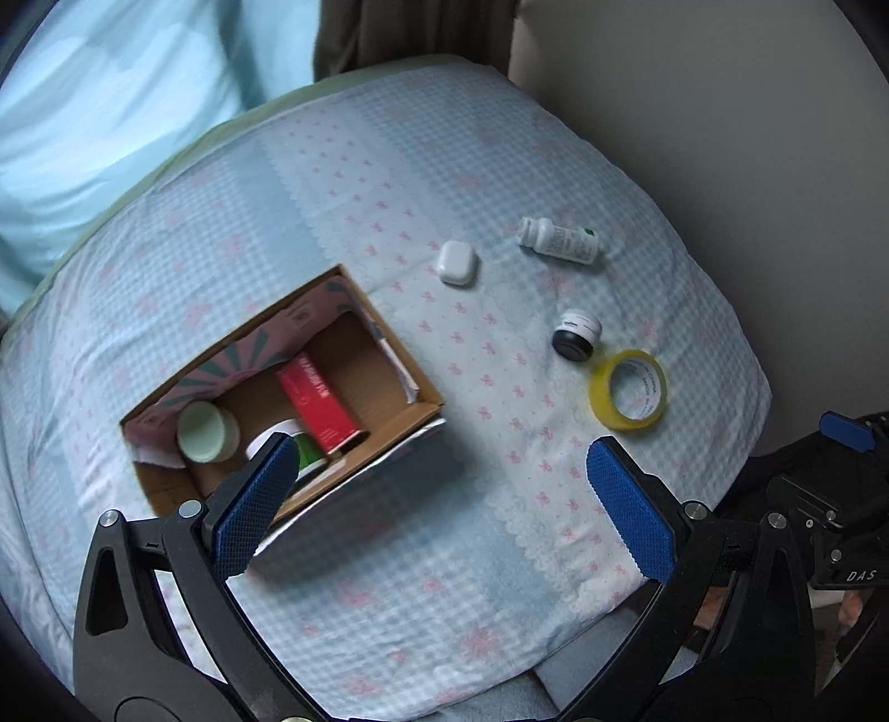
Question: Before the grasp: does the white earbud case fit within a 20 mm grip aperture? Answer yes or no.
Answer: no

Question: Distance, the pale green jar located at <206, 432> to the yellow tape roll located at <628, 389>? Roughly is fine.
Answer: 507 mm

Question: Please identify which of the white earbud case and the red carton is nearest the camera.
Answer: the red carton

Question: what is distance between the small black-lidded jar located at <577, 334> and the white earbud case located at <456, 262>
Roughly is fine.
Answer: 170 mm

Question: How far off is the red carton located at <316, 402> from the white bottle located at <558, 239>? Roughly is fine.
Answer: 347 mm

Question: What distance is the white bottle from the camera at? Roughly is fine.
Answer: 412 mm

